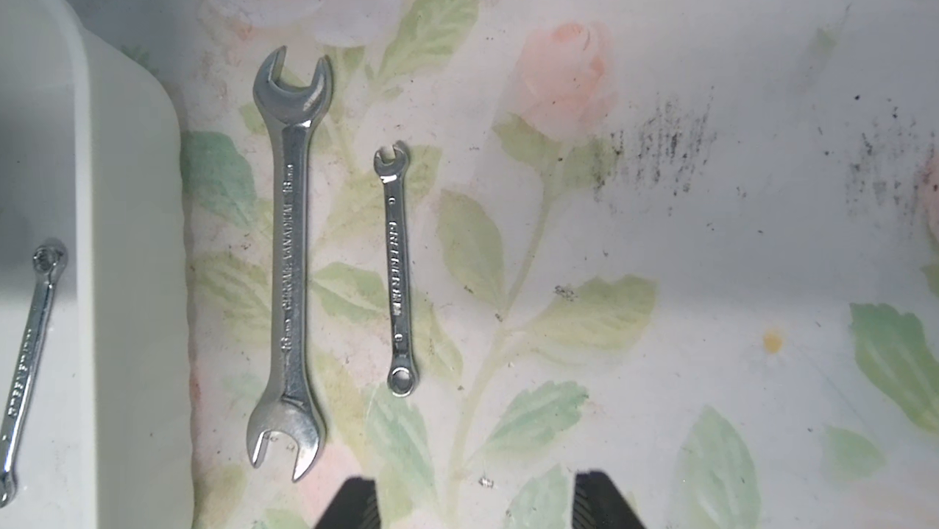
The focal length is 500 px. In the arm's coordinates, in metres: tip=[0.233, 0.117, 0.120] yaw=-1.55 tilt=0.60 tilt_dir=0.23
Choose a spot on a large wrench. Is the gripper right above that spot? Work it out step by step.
Large wrench: at (291, 107)
Where the gripper would land: (500, 373)
Error right in the picture ≈ -0.092 m
Error up in the picture ≈ 0.106 m
Picture right, in the arm's axes = (cos(yaw), sin(yaw)) = (cos(-1.55), sin(-1.55)) = (0.021, -1.000)
Picture up, in the arm's axes = (-sin(yaw), cos(yaw)) = (1.000, 0.021)
Move = error right × picture right + error up × picture up = -0.092 × (0.021, -1.000) + 0.106 × (1.000, 0.021) = (0.104, 0.094) m
Target = tip + move = (0.233, 0.117) + (0.104, 0.094) = (0.337, 0.211) m
Distance to move = √(0.104² + 0.094²) = 0.140 m
Lined up (within 0.02 m)? 0.140 ≥ 0.02, so no
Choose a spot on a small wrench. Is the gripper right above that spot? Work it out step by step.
Small wrench: at (51, 258)
Where the gripper would land: (500, 373)
Error right in the picture ≈ -0.209 m
Error up in the picture ≈ 0.043 m
Picture right, in the arm's axes = (cos(yaw), sin(yaw)) = (cos(-1.55), sin(-1.55)) = (0.021, -1.000)
Picture up, in the arm's axes = (-sin(yaw), cos(yaw)) = (1.000, 0.021)
Move = error right × picture right + error up × picture up = -0.209 × (0.021, -1.000) + 0.043 × (1.000, 0.021) = (0.039, 0.210) m
Target = tip + move = (0.233, 0.117) + (0.039, 0.210) = (0.272, 0.327) m
Distance to move = √(0.039² + 0.210²) = 0.214 m
Lined up (within 0.02 m)? 0.214 ≥ 0.02, so no
